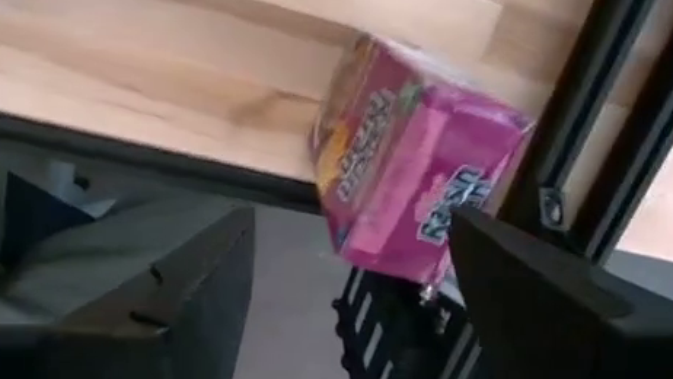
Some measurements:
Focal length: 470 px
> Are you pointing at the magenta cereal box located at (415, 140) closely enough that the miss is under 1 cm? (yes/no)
No.
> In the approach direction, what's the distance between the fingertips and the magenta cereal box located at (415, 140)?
About 0.044 m.
